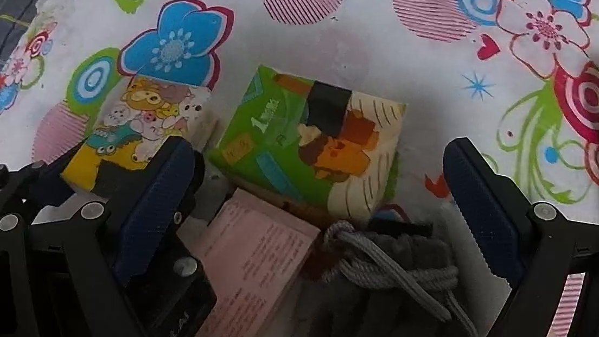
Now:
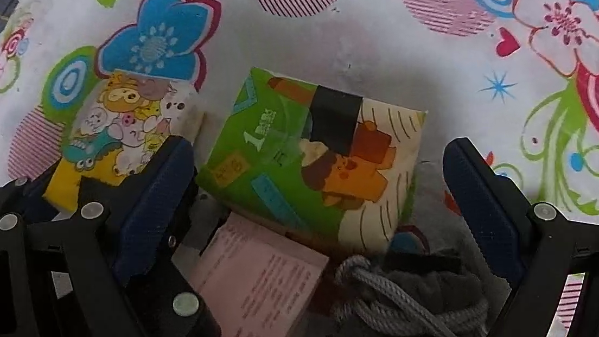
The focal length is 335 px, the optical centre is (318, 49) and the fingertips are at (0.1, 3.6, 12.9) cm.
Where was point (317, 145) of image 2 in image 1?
[312, 129]
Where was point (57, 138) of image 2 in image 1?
[81, 128]
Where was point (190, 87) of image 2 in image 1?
[206, 91]
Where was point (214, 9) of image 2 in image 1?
[227, 17]
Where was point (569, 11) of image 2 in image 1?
[551, 19]
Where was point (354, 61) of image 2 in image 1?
[348, 62]
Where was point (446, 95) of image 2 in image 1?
[428, 92]
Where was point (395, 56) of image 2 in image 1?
[384, 58]
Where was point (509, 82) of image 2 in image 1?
[488, 82]
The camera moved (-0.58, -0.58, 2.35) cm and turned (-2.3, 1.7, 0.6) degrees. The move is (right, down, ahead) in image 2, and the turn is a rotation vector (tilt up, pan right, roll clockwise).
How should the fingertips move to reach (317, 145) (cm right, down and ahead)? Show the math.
Match in image 1: (312, 129)
Lens distortion: small
With the camera's turn undone = (312, 129) rotated by (2.3, -1.7, -0.6) degrees = (303, 115)
Parallax in y = 115 − 145 = -30 px
Pixels from centre = 115 − 49 = 66 px
Depth = (focal length × move down − pixels from centre × move ahead) / parallax = (335 × (-0.58) − 66 × 2.35) / (-30) = (-194.3 − 155.1) / (-30) = -349.4 / (-30) = 11.6 cm
Right of the camera = (x − centre x) × depth / focal length = (317 − 318) × 11.6 / 335 = 0.0 cm
Down from the camera = (y − centre y) × depth / focal length = (145 − 49) × 11.6 / 335 = 3.3 cm
From the fingertips = (right, down, depth) − fingertips = (0.0, 3.3, 11.6) − (0.1, 3.6, 12.9) = (-0.1, -0.3, -1.3) cm
Is that point where the fingertips would close? yes
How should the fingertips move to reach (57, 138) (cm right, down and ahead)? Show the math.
Match in image 1: (81, 128)
Lens distortion: too large to triangulate
Depth by eye ≈ 14.8 cm
Right of the camera ≈ -15.4 cm
Down from the camera ≈ 5.2 cm
From the fingertips = (right, down, depth) − fingertips = (-15.4, 5.2, 14.8) − (0.1, 3.6, 12.9) = (-15.5, 1.6, 1.9) cm
Is that point where the fingertips would close? no
